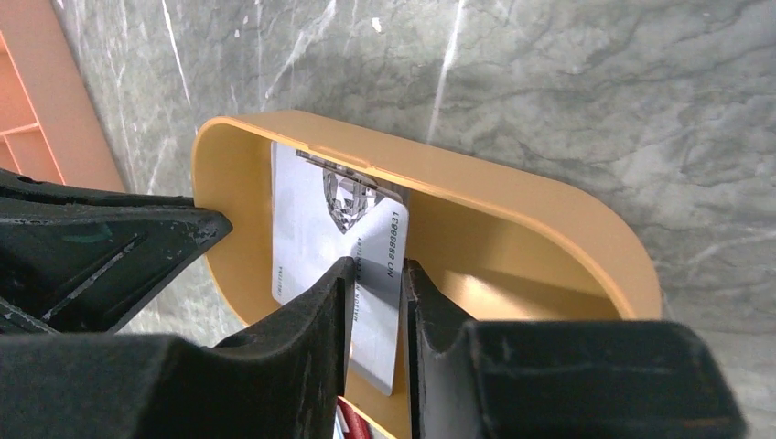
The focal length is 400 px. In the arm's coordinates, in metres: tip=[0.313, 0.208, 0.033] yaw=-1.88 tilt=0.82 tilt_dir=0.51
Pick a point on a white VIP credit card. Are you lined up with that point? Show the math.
White VIP credit card: at (340, 217)
Spot straight below the gripper: (379, 267)
Gap right in the picture ≈ -0.013 m
Gap up in the picture ≈ 0.019 m
Picture right, in the arm's axes = (cos(yaw), sin(yaw)) = (cos(-1.88), sin(-1.88)) = (-0.304, -0.953)
Picture up, in the arm's axes = (-sin(yaw), cos(yaw)) = (0.953, -0.304)
Move = gap right * picture right + gap up * picture up = -0.013 * (-0.304, -0.953) + 0.019 * (0.953, -0.304) = (0.022, 0.007) m
Goal = tip + move = (0.313, 0.208) + (0.022, 0.007) = (0.335, 0.215) m
Length of the move = sqrt(0.022^2 + 0.007^2) = 0.023 m
Lined up (within 0.02 m)? 0.023 >= 0.02, so no
